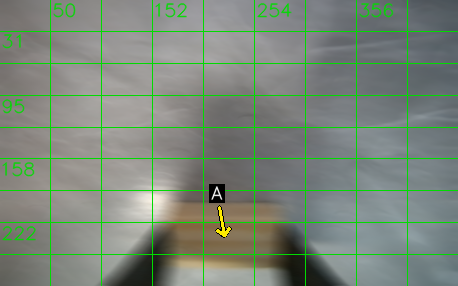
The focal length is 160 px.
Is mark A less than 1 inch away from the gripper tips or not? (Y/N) Y
